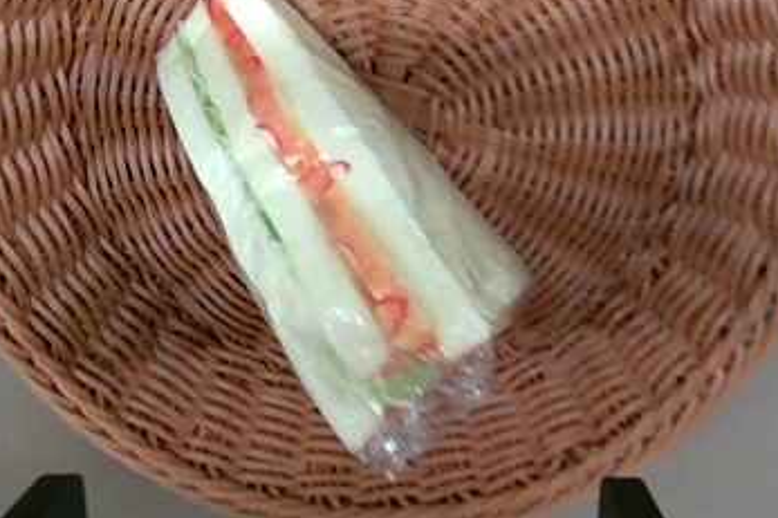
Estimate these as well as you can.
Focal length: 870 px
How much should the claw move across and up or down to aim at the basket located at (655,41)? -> That's 9.6 centimeters right and 8.7 centimeters up.
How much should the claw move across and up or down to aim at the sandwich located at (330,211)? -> That's 1.0 centimeters left and 4.0 centimeters up.
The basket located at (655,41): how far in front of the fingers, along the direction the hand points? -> 15.1 centimeters from the fingertips.
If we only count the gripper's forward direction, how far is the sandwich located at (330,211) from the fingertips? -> The sandwich located at (330,211) is 7.6 centimeters ahead.
